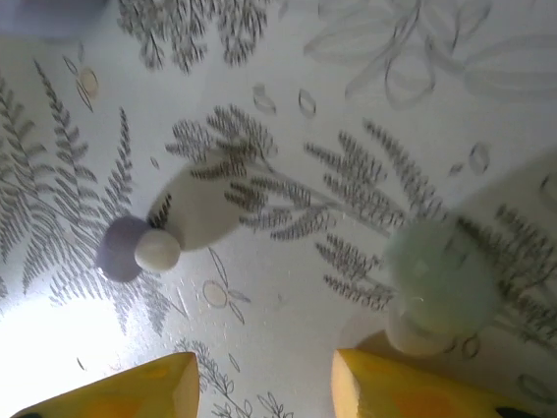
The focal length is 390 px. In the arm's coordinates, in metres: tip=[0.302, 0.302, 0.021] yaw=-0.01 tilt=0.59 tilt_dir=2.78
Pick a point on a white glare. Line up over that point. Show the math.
White glare: pixel (24, 331)
Spot straight below the gripper: (284, 350)
Error right in the picture ≈ -0.145 m
Error up in the picture ≈ -0.037 m (as if seen from straight overhead; perspective puts the point's pixel above the landing spot)
Picture right, in the arm's axes = (cos(yaw), sin(yaw)) = (cos(-0.01), sin(-0.01)) = (1.000, -0.010)
Picture up, in the arm's axes = (-sin(yaw), cos(yaw)) = (0.010, 1.000)
Move = error right · picture right + error up · picture up = -0.145 · (1.000, -0.010) + (-0.037) · (0.010, 1.000) = (-0.145, -0.036) m
Target = tip + move = (0.302, 0.302) + (-0.145, -0.036) = (0.157, 0.266) m
Length of the move = √((-0.145)² + (-0.036)²) = 0.149 m
Lined up already (within 0.02 m)? 0.149 ≥ 0.02, so no
